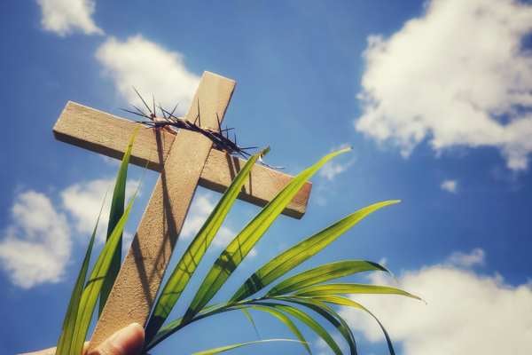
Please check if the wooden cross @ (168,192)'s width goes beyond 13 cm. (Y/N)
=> Y
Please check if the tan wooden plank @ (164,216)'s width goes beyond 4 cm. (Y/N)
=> N
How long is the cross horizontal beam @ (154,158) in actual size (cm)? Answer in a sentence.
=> End to end, the cross horizontal beam @ (154,158) spans about 18.5 cm.
